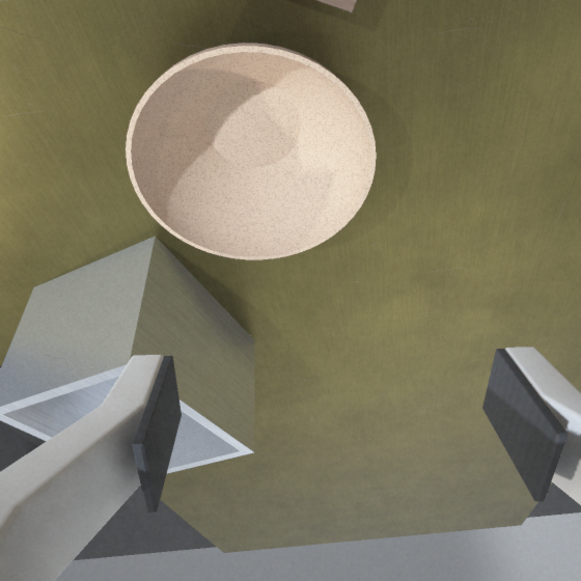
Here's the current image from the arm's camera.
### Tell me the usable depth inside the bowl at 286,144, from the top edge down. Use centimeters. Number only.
4

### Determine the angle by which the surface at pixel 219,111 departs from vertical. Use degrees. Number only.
90

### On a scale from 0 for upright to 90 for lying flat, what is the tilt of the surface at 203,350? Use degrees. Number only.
0

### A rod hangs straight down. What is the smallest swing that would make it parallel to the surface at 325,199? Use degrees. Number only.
34

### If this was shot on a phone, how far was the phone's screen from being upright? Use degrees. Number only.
41

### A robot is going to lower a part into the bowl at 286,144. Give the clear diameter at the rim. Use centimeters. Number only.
12

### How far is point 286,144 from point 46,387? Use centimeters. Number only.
20

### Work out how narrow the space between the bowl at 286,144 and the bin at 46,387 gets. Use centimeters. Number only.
5

